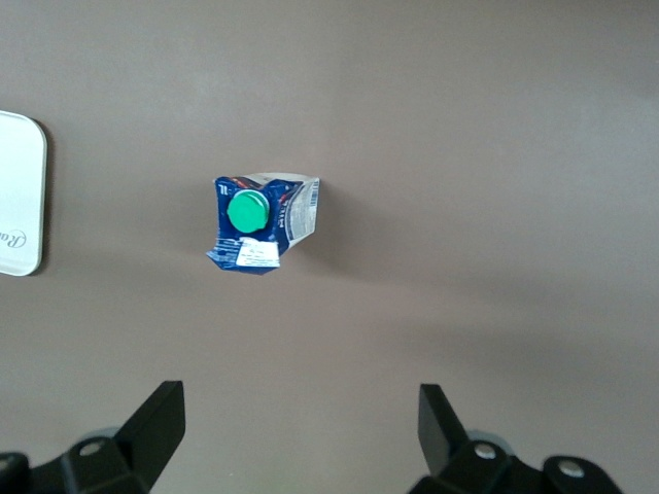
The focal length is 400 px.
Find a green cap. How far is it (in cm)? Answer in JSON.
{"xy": [248, 210], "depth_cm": 31.7}
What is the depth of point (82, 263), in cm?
55.6
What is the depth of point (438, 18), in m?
0.456
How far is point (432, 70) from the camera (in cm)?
46.8
